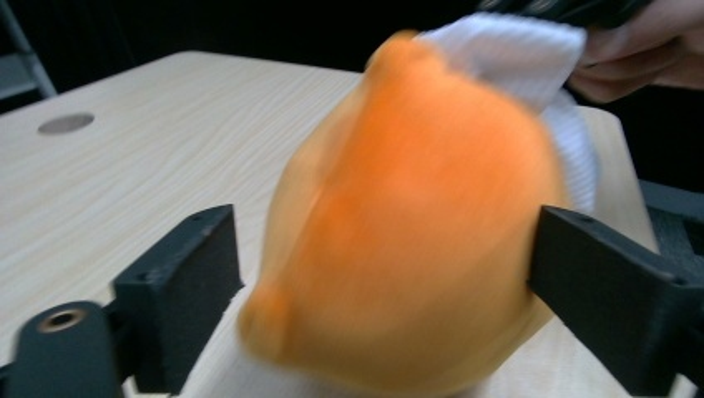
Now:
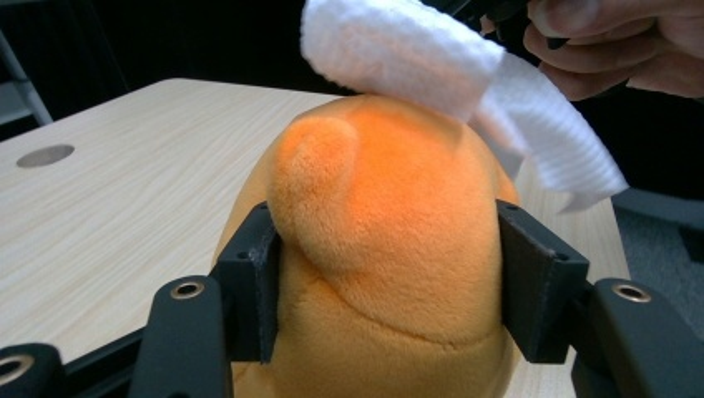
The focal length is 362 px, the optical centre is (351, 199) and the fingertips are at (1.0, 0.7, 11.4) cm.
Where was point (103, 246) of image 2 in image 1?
[131, 212]
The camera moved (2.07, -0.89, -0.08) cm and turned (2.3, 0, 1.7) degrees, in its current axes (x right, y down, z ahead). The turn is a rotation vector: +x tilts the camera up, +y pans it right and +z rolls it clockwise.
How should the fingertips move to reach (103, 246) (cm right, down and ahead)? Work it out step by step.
In image 1: (131, 212)
Lens distortion: small
With the camera's turn undone = (131, 212) rotated by (-2.3, 0, -1.7) degrees = (131, 233)
Shift in x = 131 - 103 = 28 px
Pixels from centre = 131 - 351 = -220 px
Depth = (focal length · move right - pixels from centre · move ahead) / shift = (362 · 2.07 - (-220) · (-0.08)) / 28 = (749.34 - 17.6) / 28 = 731.74 / 28 = 26.1 cm
Right of the camera ≈ -18.1 cm
Down from the camera ≈ 3.4 cm
From the fingertips = (right, down, depth) - fingertips = (-18.1, 3.4, 26.1) - (1.0, 0.7, 11.4) = (-19.1, 2.7, 14.7) cm
Would the fingertips close on that exact spot? no
